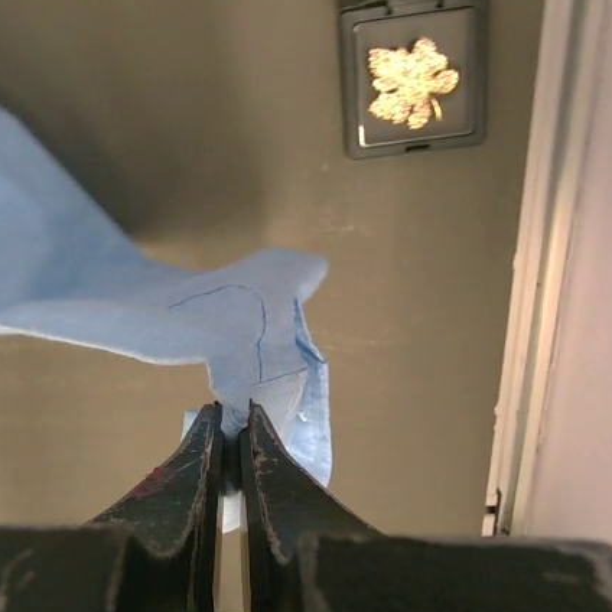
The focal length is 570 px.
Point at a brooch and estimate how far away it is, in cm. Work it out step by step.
Position in the image: (412, 81)
Opposite edges: (371, 83), (456, 83)
Span in the image = 456 - 371 = 85 px
Real span ≈ 4.0 cm
Distance from the camera = focal length · real span / span in the image = 570 · 4.0 / 85 = 26.8 cm
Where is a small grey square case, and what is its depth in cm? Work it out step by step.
Position in the image: (351, 91)
Opposite edges: (341, 70), (487, 70)
Span in the image = 487 - 341 = 146 px
Real span ≈ 7.1 cm
Distance from the camera = focal length · real span / span in the image = 570 · 7.1 / 146 = 27.7 cm
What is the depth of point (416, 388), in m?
0.35
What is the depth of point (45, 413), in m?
0.36
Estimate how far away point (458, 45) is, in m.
0.27
